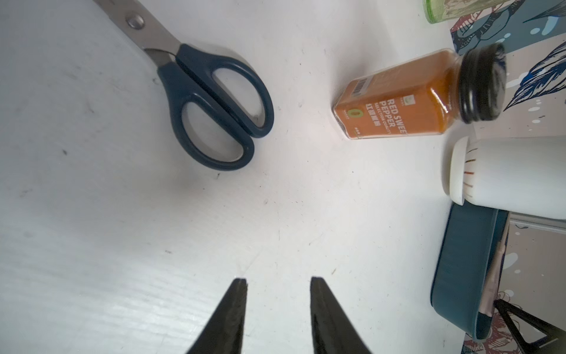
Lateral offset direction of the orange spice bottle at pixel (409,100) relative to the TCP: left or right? My answer: right.
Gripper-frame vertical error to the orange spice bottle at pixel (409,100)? You'd move 2.7 inches up.
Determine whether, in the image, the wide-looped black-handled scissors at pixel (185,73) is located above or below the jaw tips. In the image, the wide-looped black-handled scissors at pixel (185,73) is above the jaw tips.
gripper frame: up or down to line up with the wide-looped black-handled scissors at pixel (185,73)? Move up.
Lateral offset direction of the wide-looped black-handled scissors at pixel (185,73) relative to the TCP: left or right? My answer: left.
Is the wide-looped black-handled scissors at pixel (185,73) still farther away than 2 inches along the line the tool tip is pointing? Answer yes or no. Yes.
